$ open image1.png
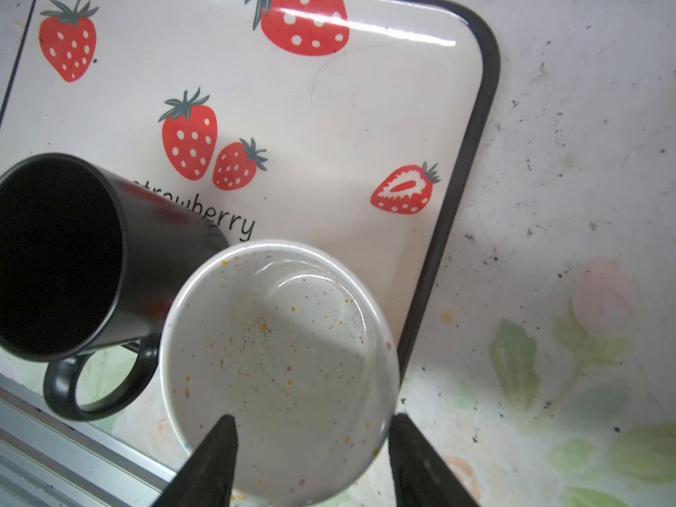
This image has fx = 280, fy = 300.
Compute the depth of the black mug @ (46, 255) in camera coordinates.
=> 13.5 centimeters
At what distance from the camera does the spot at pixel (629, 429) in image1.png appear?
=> 17.7 centimeters
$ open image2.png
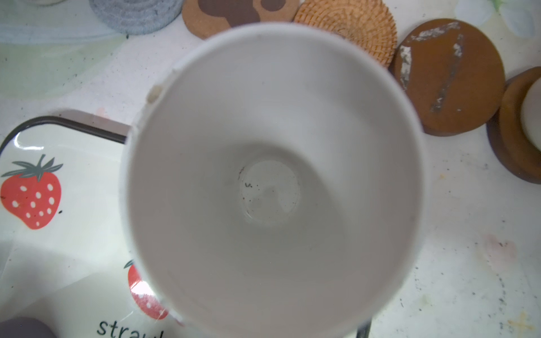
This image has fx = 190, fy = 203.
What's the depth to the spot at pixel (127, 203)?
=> 5.0 centimeters
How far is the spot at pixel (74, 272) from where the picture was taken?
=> 17.7 centimeters
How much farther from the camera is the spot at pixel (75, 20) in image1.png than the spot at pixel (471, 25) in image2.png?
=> 3.7 centimeters
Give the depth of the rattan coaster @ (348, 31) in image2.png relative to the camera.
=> 19.5 centimeters
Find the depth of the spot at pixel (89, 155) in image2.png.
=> 18.2 centimeters
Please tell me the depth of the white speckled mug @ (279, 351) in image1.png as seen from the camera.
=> 18.6 centimeters
